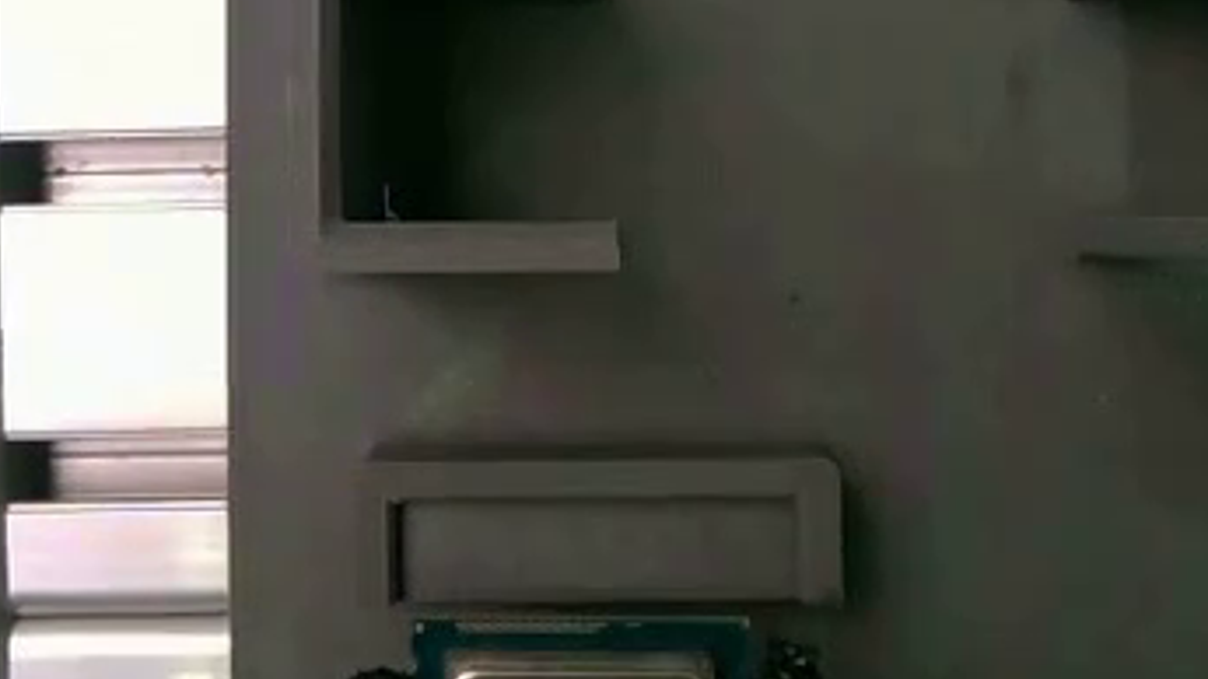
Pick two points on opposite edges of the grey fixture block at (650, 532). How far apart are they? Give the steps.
True size: about 5.7 cm
Edge pixels: (369, 532), (842, 532)
Apparent size = 842 - 369 = 473 px
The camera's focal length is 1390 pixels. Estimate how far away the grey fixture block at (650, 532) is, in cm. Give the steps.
Distance from the camera = focal length * true size / apparent size = 1390 * 5.7 / 473 = 16.8 cm
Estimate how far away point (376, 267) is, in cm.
14.0
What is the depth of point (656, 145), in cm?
17.9
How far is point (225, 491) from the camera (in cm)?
18.8
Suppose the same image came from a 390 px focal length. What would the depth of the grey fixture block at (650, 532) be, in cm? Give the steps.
Distance from the camera = focal length * true size / apparent size = 390 * 5.7 / 473 = 4.7 cm
